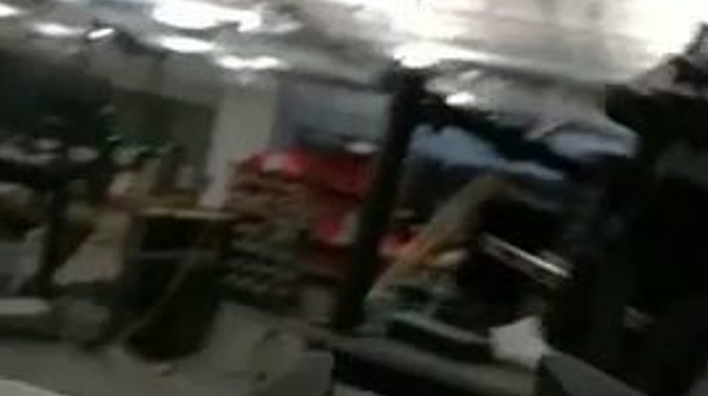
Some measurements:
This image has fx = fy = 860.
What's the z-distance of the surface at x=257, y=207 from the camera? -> 4929mm
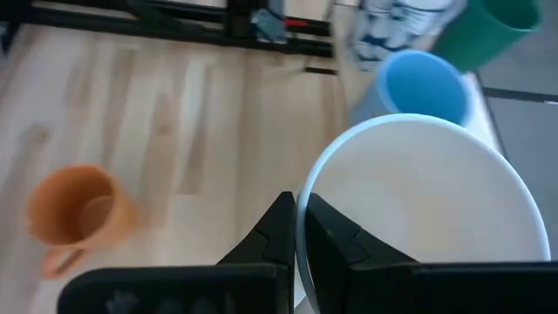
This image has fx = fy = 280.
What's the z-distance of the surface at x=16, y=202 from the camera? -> 366mm
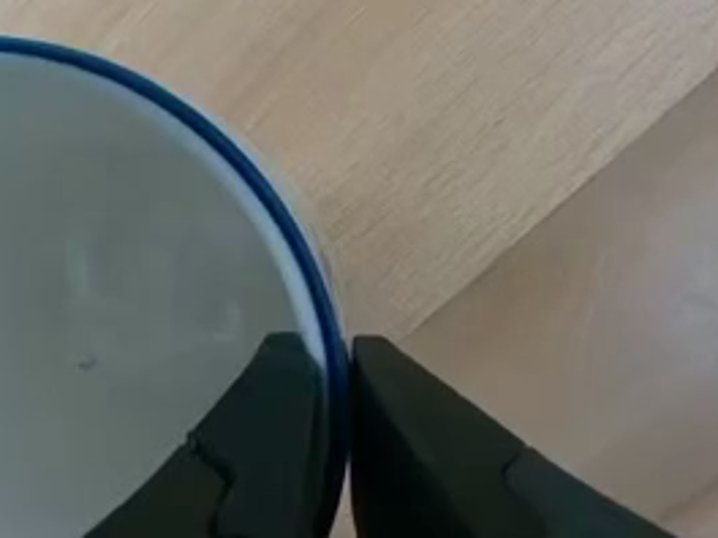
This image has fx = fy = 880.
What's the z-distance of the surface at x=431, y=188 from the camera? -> 200mm
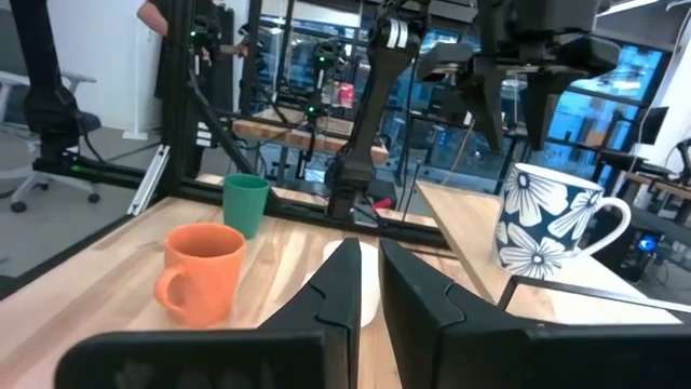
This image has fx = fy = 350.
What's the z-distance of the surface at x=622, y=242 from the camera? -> 3002mm
